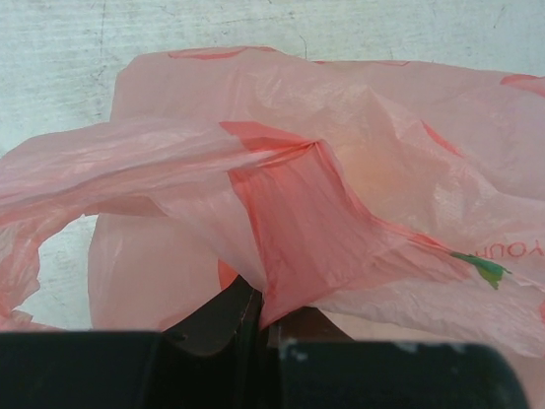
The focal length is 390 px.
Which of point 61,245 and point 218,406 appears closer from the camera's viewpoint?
point 218,406

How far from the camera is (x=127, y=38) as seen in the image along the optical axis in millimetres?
245

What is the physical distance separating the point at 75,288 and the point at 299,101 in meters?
0.170

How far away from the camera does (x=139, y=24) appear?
247 mm

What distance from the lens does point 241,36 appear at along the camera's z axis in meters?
0.263

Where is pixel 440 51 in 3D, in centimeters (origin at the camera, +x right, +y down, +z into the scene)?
(13.1, -11.9, 30.1)

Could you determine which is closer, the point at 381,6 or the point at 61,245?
the point at 61,245

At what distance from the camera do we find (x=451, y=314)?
0.105 meters

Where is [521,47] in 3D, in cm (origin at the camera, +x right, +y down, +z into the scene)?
(20.9, -13.1, 32.2)

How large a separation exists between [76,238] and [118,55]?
114mm

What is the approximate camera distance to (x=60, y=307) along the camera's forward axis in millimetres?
226

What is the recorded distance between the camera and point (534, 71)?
0.324m

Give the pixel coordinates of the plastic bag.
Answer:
[364, 207]

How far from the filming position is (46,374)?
0.031 m

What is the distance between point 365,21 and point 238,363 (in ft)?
0.939

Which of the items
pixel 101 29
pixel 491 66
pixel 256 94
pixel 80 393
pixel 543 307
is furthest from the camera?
pixel 491 66

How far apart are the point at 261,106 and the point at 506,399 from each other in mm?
199

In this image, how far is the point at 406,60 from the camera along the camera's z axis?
0.293 metres
